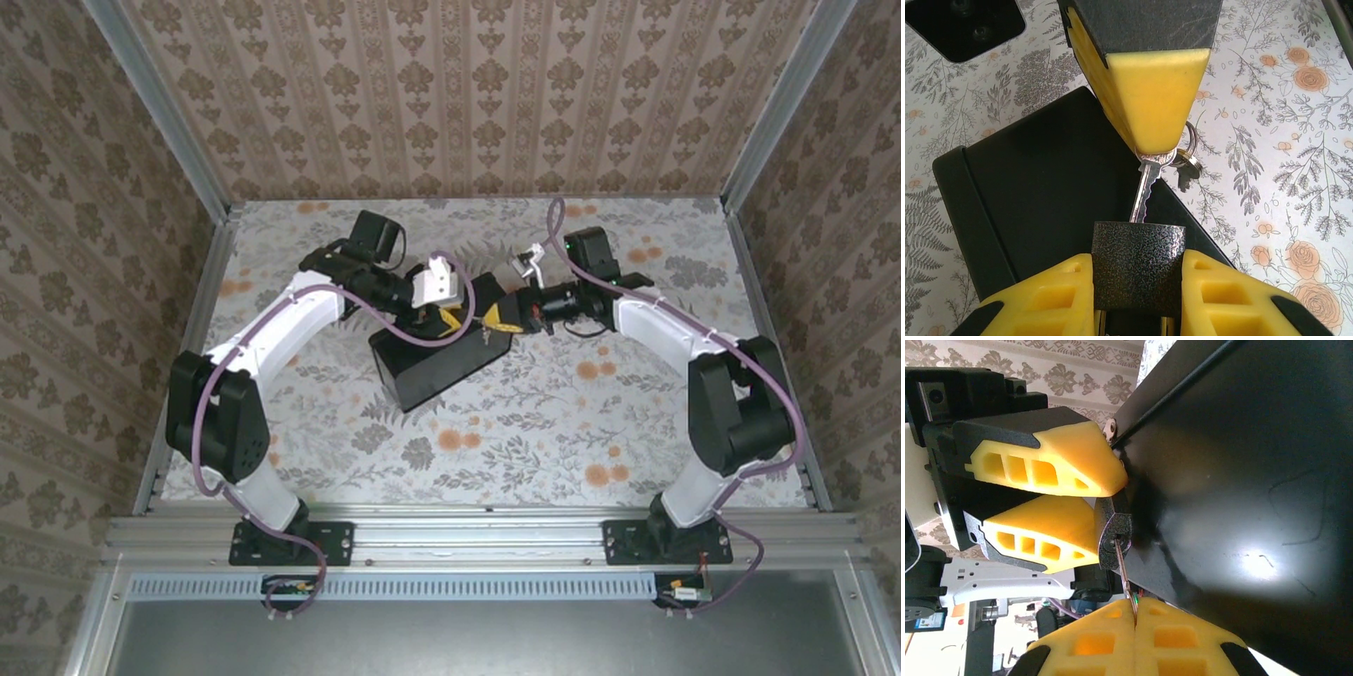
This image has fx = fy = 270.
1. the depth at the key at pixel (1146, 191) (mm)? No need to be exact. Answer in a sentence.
It's about 104 mm away.
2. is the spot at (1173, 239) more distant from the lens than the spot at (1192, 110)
No
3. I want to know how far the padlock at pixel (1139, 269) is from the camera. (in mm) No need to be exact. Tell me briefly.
Roughly 85 mm.
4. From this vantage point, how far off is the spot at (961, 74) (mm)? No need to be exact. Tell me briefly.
About 414 mm from the camera.
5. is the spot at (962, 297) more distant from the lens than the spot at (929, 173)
No
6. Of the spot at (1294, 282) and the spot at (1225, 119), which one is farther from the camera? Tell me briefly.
The spot at (1225, 119), I'd say.
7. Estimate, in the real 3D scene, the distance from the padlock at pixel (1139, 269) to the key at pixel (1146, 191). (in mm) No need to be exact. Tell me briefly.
Approximately 31 mm.
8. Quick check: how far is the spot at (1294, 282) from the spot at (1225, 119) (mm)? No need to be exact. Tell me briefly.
186 mm
